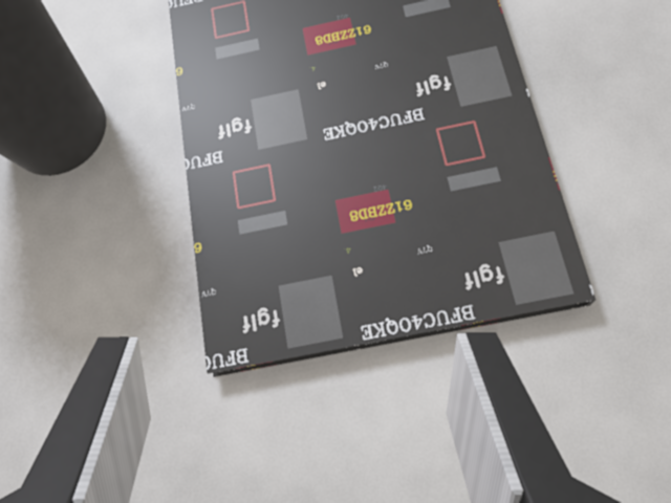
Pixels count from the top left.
The spot at [26, 377] is how far from the camera? No need to be exact. Answer: 0.27 metres
The book at [363, 176] is how far from the camera? No need to be exact. Answer: 0.27 metres
Given 0.1 metres, is the spot at [259, 228] nearer the camera than that? Write 1 for yes and 0 for no. Answer: 0
Range to the spot at [19, 315]? No need to be exact. Answer: 0.28 metres
I want to know how far the spot at [395, 220] is from the camera. No need to be exact. Answer: 0.27 metres
